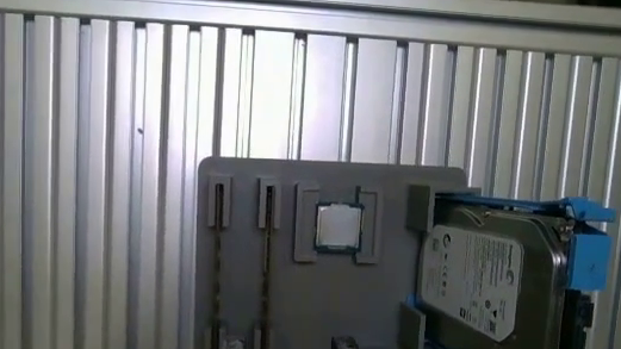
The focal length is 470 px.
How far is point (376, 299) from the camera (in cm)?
36.8
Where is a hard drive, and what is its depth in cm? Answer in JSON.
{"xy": [501, 280], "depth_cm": 26.2}
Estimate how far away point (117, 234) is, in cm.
35.7
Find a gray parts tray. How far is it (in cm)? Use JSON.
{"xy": [340, 278], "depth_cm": 36.4}
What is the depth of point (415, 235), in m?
0.364
